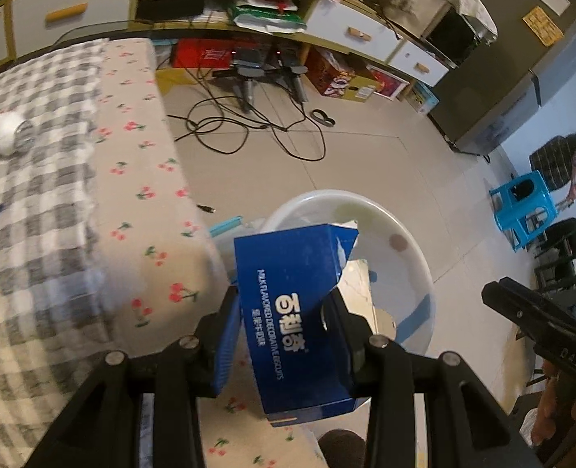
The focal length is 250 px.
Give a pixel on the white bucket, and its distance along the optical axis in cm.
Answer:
(411, 261), 23.9 cm

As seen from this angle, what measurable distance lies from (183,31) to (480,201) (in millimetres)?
1659

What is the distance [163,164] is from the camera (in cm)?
17.2

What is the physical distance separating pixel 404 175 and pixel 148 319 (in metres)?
0.957

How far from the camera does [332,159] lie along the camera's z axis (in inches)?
28.85

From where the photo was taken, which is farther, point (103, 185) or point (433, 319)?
point (433, 319)

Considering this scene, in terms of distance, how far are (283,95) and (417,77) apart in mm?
812

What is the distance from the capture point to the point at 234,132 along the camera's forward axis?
62.7 cm

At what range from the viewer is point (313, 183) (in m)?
0.659

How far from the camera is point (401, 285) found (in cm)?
25.3

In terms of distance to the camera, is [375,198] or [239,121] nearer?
[239,121]

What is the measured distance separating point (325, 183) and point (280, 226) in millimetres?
504

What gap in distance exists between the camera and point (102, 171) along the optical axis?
14.8 cm

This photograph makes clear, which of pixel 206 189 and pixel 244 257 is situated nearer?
pixel 244 257

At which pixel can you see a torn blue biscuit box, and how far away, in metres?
(297,314), 0.106 metres

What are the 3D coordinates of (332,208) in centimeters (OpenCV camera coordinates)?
(4.3, -2.5, 24.4)

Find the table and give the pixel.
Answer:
(46, 240)

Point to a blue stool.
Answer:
(525,207)

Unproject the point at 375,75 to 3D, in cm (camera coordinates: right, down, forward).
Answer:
(43.4, -76.9, 100.6)

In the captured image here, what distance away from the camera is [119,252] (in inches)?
5.28

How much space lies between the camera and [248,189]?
571 mm
